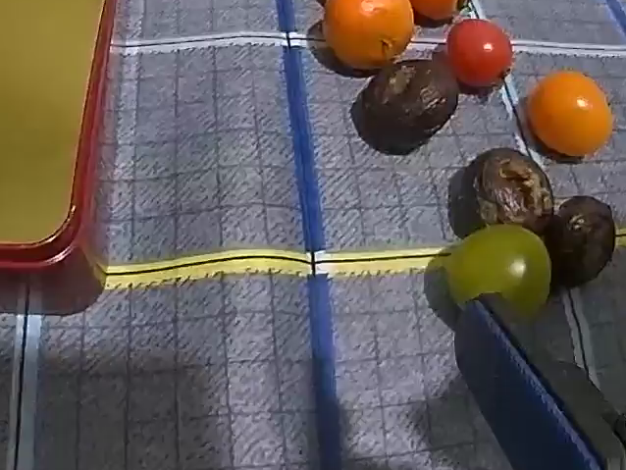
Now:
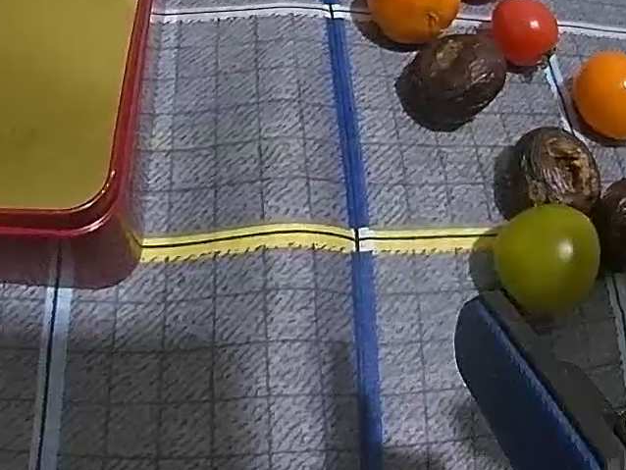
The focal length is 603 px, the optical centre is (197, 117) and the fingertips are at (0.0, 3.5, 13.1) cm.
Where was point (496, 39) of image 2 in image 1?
[450, 63]
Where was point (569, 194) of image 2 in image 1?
[521, 214]
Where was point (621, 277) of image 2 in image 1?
[577, 291]
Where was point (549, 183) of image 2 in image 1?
[501, 204]
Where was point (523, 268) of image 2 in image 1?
[476, 286]
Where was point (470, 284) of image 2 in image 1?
[424, 302]
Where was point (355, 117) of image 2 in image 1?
[311, 143]
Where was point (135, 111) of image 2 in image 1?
[97, 142]
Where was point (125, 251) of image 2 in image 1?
[90, 279]
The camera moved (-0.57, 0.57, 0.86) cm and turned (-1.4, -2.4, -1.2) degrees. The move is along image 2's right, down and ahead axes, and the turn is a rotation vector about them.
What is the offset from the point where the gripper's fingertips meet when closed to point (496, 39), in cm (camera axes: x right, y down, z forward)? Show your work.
In image 1: (450, 63)
Lens distortion: too large to triangulate
Depth ≈ 23.7 cm
Right of the camera ≈ 13.0 cm
Down from the camera ≈ -3.4 cm
From the fingertips = (right, down, depth) - fingertips = (13.0, -3.4, 23.7) - (0.0, 3.5, 13.1) = (13.0, -6.9, 10.6) cm
Is that point where the fingertips would close? no
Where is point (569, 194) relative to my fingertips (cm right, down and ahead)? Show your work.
In image 1: (521, 214)
Lens distortion: too large to triangulate
Depth ≈ 18.1 cm
Right of the camera ≈ 13.0 cm
Down from the camera ≈ 2.7 cm
From the fingertips = (right, down, depth) - fingertips = (13.0, 2.7, 18.1) - (0.0, 3.5, 13.1) = (13.0, -0.8, 5.0) cm
Is that point where the fingertips would close? no
